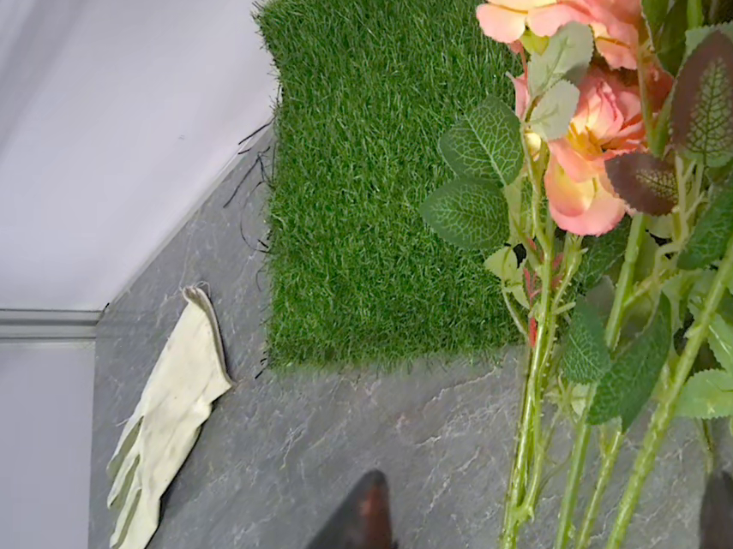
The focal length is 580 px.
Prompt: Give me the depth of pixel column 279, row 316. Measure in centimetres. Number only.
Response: 52.3

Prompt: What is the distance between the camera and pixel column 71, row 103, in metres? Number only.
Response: 0.603

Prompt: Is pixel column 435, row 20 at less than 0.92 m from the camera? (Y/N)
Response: Y

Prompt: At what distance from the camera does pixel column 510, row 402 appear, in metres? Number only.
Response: 0.326

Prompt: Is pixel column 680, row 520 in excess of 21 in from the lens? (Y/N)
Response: N

